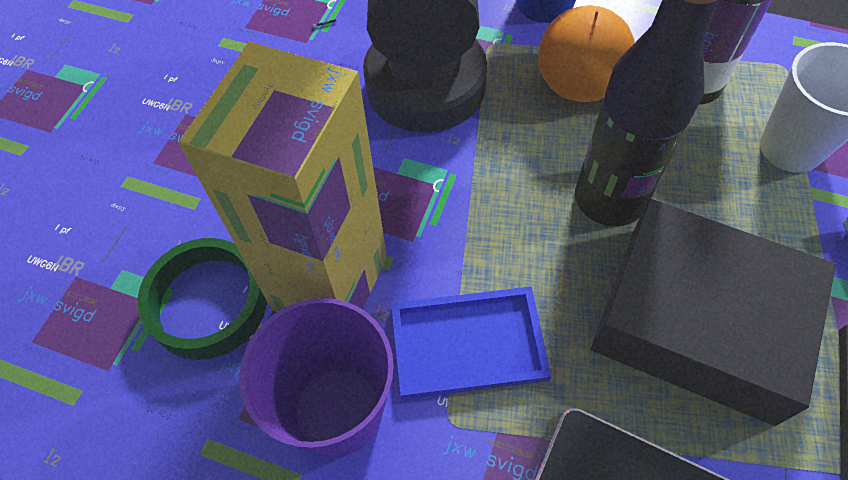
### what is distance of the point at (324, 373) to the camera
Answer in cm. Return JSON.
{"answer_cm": 48.1}

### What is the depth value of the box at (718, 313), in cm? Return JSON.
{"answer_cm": 44.8}

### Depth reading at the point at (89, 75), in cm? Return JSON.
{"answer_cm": 63.7}

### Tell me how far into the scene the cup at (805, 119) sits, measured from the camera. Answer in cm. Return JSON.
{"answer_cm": 50.6}

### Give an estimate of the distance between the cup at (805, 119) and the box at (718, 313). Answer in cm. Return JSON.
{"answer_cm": 17.9}

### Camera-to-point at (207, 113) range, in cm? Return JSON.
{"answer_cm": 33.6}

